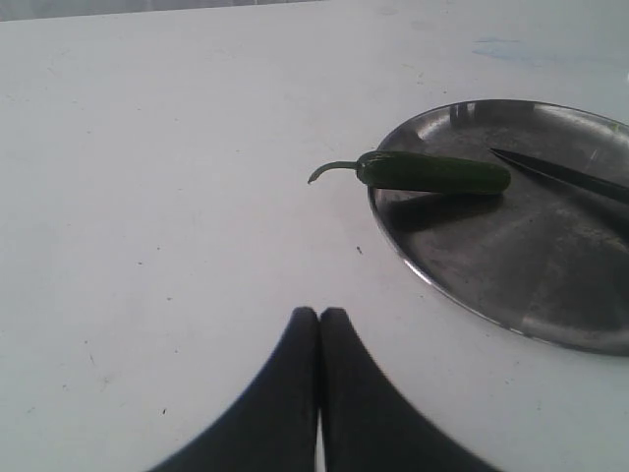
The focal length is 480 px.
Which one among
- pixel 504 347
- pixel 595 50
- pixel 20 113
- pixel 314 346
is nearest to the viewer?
pixel 314 346

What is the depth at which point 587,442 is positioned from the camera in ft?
0.69

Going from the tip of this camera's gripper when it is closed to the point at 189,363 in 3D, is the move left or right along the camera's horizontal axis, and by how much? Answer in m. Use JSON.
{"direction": "left", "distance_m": 0.063}

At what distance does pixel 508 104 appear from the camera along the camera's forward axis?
0.43m

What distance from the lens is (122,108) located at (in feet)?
1.47

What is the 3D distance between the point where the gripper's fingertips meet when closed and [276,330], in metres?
0.14

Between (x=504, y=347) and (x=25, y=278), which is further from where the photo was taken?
(x=25, y=278)

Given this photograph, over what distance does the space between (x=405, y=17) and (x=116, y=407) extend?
599mm

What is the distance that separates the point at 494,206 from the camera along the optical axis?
13.29 inches

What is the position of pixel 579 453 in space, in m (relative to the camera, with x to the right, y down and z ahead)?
(0.113, 0.101, 0.207)

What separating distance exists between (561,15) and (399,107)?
376mm

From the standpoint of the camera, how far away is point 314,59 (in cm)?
54.3

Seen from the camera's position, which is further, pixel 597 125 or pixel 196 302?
pixel 597 125

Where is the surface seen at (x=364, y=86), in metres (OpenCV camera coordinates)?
(0.052, -0.129, 0.488)

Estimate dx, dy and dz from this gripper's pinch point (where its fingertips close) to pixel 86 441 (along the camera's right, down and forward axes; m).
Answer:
(-0.099, 0.066, 0.092)

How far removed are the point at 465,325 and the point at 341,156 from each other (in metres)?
0.18

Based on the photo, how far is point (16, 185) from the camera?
0.36 m

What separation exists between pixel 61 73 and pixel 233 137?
0.23m

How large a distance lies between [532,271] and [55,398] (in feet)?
0.86

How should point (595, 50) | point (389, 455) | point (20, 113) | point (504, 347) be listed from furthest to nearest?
point (595, 50)
point (20, 113)
point (504, 347)
point (389, 455)

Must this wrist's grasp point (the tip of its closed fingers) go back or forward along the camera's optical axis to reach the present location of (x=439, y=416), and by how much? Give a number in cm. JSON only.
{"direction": "forward", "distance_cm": 10.0}

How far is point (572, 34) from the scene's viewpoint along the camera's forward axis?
23.70 inches

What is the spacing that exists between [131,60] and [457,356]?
46.6 cm

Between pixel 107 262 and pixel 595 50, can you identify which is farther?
pixel 595 50

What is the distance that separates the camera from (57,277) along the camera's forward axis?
285mm

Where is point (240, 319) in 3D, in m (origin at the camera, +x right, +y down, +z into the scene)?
(-0.039, 0.057, 0.262)

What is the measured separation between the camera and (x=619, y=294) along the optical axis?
0.28 metres
